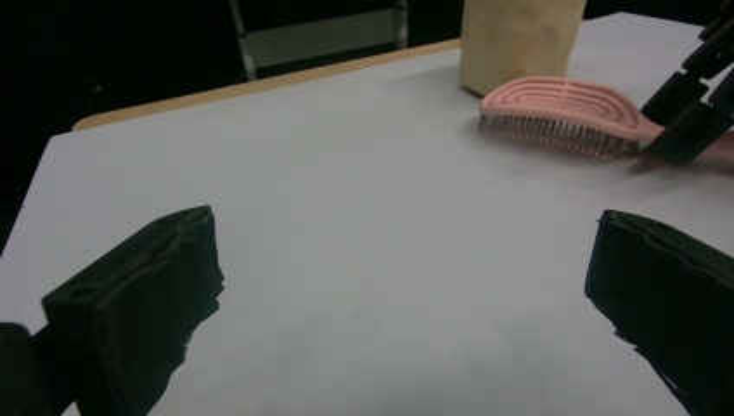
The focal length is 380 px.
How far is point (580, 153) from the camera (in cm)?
28.8
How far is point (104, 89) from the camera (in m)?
1.489
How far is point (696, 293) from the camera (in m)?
0.063
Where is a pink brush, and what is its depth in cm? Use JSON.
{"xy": [565, 115], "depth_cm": 27.3}
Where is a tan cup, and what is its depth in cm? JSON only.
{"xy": [518, 32], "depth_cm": 30.9}
